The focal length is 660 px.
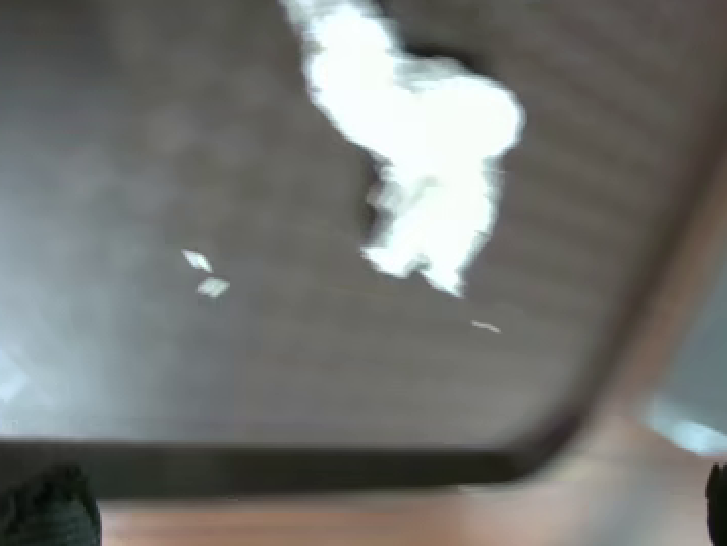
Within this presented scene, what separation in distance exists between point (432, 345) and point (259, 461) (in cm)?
8.0

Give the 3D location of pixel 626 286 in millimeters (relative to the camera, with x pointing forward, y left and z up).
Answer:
(320, -130, -7)

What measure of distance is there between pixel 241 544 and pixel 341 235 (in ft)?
0.432

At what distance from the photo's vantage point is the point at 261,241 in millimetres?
210

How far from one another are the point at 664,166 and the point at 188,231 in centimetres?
21.9

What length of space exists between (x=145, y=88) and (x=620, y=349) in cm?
26.6

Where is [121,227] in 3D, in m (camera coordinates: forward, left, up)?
(0.186, 0.067, 0.013)

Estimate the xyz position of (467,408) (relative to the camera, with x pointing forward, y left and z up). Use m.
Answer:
(0.295, -0.047, -0.060)

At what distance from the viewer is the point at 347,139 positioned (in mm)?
210

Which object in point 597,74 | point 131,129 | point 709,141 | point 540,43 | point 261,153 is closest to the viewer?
point 131,129

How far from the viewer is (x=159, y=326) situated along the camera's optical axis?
0.671 feet

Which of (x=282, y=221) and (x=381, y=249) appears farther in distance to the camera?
(x=381, y=249)

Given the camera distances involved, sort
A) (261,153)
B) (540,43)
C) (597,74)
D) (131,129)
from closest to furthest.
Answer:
(131,129) < (261,153) < (540,43) < (597,74)

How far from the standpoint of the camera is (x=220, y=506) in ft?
0.802

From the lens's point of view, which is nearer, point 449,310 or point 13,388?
point 13,388

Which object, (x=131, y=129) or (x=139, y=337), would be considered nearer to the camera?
(x=131, y=129)

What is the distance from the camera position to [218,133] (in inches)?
7.44

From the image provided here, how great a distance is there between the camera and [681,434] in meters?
0.365

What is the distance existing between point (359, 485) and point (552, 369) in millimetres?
112

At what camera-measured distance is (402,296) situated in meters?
0.249

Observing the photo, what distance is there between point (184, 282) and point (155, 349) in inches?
0.92

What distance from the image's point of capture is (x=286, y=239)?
0.213m

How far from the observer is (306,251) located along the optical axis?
219mm
